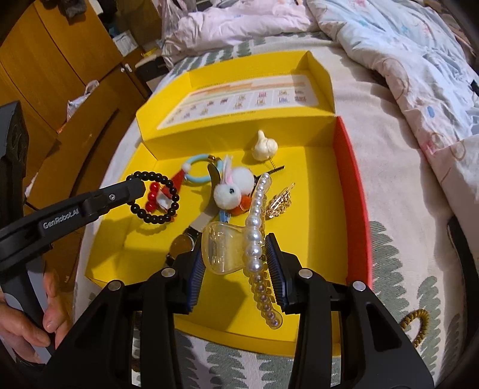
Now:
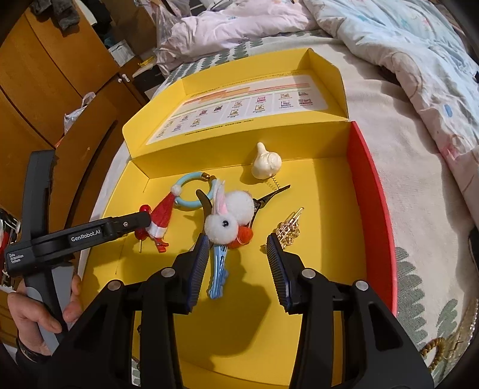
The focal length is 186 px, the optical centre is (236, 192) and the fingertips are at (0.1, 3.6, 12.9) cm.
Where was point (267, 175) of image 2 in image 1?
[265, 157]
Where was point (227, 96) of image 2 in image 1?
[231, 90]
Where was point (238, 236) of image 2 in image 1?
[241, 203]
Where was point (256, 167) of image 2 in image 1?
[256, 150]
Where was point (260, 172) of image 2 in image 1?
[259, 154]
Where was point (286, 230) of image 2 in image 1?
[279, 200]
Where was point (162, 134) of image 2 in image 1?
[172, 120]
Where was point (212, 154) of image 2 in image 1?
[217, 139]
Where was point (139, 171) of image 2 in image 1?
[148, 153]
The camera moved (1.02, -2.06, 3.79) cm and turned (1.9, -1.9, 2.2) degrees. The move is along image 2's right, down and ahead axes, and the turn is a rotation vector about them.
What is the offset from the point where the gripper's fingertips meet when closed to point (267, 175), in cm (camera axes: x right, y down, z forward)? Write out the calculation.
Match in image 1: (265, 157)
Lens distortion: small
With the camera's turn undone = (265, 157) rotated by (-1.9, 1.9, -2.2) degrees = (270, 162)
Parallax in y = 162 − 175 = -13 px
Pixels from centre = 162 − 192 = -30 px
Depth = (focal length × move down − pixels from centre × move ahead) ÷ parallax = (186 × (-2.06) − (-30) × 3.79) ÷ (-13) = (-383.16 − (-113.7)) ÷ (-13) = -269.46 ÷ (-13) = 20.7 cm
Right of the camera = (x − centre x) × depth ÷ focal length = (267 − 236) × 20.7 ÷ 186 = 3.4 cm
Down from the camera = (y − centre y) × depth ÷ focal length = (175 − 192) × 20.7 ÷ 186 = -1.9 cm
From the fingertips = (right, down, depth) − fingertips = (3.4, -1.9, 20.7) − (0.1, 3.6, 12.9) = (3.3, -5.5, 7.8) cm
Would closing now pinch that exact spot? no
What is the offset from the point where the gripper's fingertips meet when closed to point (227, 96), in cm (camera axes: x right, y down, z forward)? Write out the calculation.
Match in image 1: (231, 90)
Lens distortion: too large to triangulate
Estimated depth ≈ 30.1 cm
Right of the camera ≈ -1.7 cm
Down from the camera ≈ -17.1 cm
From the fingertips = (right, down, depth) − fingertips = (-1.7, -17.1, 30.1) − (0.1, 3.6, 12.9) = (-1.8, -20.7, 17.2) cm
Would closing now pinch that exact spot? no
